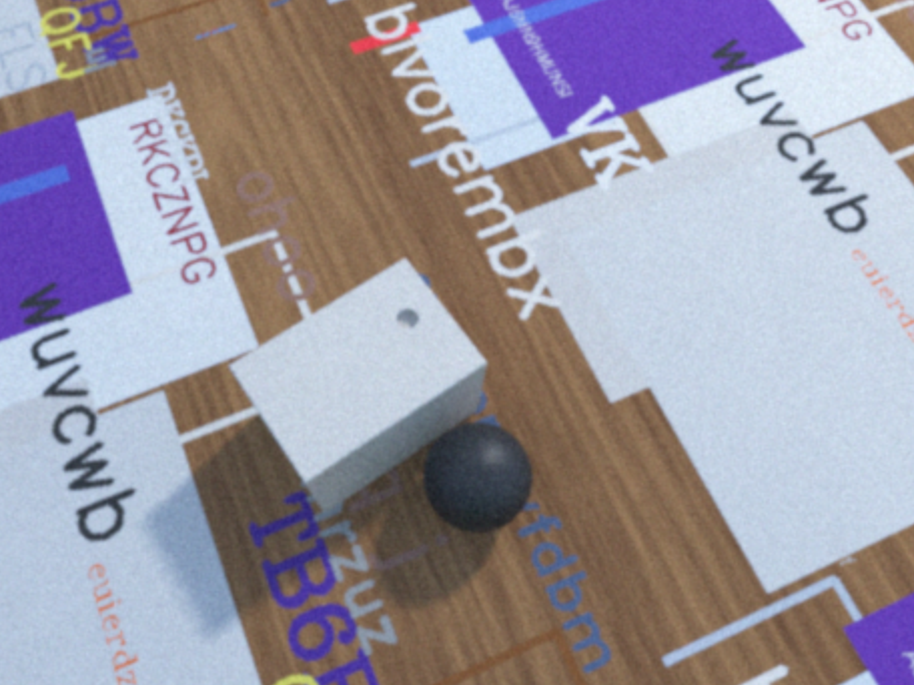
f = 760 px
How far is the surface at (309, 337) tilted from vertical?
90°
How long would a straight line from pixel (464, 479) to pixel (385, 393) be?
0.04 metres
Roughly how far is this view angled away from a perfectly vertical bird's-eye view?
23°
